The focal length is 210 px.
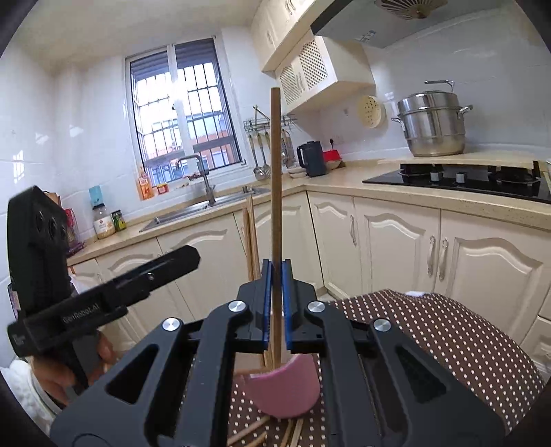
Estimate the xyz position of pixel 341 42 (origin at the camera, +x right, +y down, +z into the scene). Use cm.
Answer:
(38.1, -102.0, 92.0)

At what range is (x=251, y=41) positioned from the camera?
56.00 inches

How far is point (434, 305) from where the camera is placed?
0.777 feet

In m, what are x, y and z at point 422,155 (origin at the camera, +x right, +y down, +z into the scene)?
(0.548, -0.218, 0.647)

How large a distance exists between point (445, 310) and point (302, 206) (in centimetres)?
100.4

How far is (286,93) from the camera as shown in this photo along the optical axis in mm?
1509

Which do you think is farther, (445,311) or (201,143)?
(201,143)

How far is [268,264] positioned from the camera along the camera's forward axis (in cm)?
11.0

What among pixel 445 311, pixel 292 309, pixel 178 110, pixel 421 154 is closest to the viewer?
pixel 292 309

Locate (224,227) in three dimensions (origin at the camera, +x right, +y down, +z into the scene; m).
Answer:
(-0.267, 0.076, 1.062)

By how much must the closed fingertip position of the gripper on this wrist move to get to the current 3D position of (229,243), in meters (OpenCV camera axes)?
(-0.246, 0.121, 0.951)

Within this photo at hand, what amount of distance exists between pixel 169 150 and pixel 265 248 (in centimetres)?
110.9

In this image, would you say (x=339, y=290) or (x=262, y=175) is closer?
(x=339, y=290)

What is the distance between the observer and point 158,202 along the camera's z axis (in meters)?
1.430

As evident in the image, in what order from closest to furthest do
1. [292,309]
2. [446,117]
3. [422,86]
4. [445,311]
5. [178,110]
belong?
[292,309] < [445,311] < [446,117] < [422,86] < [178,110]

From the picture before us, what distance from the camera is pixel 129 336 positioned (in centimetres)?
93.2

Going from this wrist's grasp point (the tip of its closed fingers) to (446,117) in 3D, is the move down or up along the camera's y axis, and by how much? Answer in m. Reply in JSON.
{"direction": "up", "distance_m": 0.371}

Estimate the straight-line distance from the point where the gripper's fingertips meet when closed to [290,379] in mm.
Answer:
98

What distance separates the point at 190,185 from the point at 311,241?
972mm

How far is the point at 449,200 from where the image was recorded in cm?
41.3

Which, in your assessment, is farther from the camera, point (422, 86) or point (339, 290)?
point (339, 290)

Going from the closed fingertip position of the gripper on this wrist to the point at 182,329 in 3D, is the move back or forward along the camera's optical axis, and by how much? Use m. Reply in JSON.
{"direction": "back", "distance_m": 0.067}

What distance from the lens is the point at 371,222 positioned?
759 millimetres

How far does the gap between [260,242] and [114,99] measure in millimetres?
1618

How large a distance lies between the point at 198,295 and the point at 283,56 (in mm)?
1725

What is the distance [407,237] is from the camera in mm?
600

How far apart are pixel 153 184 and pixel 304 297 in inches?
68.06
